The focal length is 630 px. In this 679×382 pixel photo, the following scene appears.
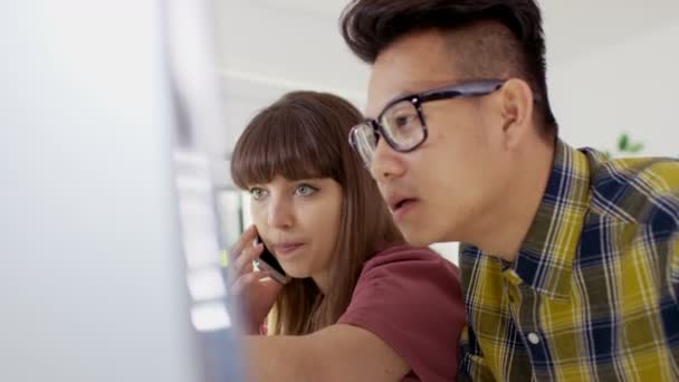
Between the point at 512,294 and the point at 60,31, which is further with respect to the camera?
the point at 512,294

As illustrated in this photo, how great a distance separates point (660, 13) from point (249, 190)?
11.3ft

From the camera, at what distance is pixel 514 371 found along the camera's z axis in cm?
84

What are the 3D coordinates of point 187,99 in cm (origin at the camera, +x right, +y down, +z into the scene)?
(-6, -4, 25)

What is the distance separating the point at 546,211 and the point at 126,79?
0.63 metres

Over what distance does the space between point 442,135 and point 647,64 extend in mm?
3723

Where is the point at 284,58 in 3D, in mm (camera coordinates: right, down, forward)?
(-318, -761, 3629)

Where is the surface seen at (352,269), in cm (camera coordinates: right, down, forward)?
(2, 12, 99)

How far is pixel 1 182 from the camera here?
27 cm

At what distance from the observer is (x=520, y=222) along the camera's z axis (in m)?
0.81

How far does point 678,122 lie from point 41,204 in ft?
13.5

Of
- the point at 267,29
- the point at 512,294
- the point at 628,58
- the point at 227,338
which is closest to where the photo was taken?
the point at 227,338

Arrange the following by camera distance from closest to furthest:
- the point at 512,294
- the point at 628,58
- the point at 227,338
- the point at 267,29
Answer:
the point at 227,338 → the point at 512,294 → the point at 267,29 → the point at 628,58

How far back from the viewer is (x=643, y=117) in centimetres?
396

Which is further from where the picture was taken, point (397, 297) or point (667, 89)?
point (667, 89)

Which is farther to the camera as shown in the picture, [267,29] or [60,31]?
[267,29]

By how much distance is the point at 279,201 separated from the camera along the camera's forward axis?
1029 mm

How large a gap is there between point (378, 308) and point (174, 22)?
2.02ft

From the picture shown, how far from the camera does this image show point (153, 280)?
0.26 meters

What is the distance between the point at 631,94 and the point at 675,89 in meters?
0.30

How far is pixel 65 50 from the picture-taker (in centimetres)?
27

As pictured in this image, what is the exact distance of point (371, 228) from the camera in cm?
102

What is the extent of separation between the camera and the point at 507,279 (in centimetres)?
83
